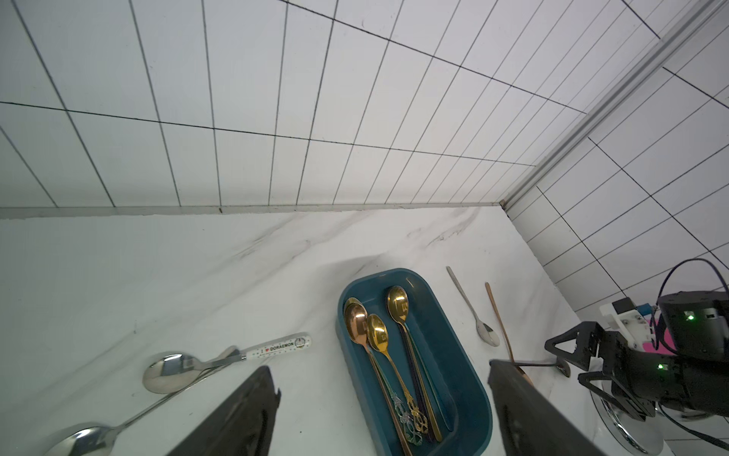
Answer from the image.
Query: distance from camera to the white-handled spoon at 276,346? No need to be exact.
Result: 0.34 m
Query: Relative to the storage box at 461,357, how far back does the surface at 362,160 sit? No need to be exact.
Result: 0.12 m
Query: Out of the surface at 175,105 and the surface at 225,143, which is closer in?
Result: The surface at 175,105
